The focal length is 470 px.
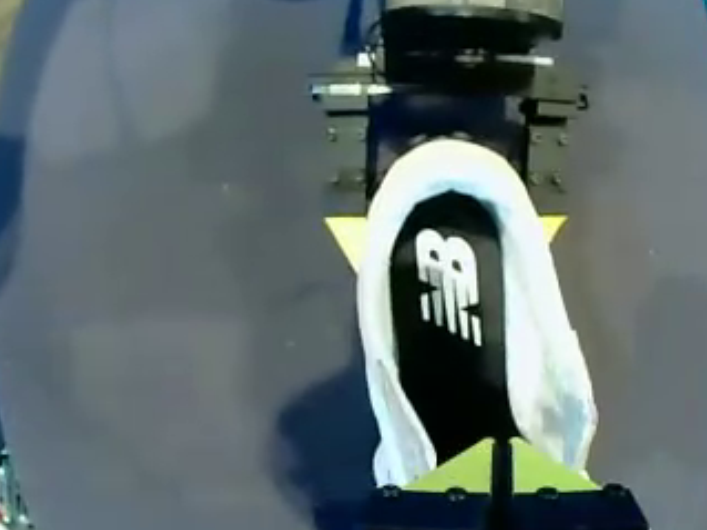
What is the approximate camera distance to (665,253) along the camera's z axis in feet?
0.817

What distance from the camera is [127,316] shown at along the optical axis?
300mm

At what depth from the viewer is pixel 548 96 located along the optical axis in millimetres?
191

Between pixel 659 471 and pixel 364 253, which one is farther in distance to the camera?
pixel 659 471

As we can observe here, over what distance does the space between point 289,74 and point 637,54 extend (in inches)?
9.38

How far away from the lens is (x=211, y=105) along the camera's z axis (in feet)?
0.973

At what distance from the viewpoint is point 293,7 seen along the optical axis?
29.2cm

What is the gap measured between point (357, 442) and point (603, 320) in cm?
17.1

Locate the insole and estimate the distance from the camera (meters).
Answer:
[453,282], 0.229 meters

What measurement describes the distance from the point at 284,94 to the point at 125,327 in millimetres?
188

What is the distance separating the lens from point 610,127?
0.257 m

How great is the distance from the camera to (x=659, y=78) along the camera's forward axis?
9.95 inches

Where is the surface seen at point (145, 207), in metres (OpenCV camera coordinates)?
(-0.148, -0.038, 0.301)

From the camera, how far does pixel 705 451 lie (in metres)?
0.238

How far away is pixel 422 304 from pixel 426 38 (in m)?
0.128

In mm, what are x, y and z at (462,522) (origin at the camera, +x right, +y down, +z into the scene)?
(17, 47, 74)

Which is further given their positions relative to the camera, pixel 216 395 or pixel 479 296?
pixel 216 395
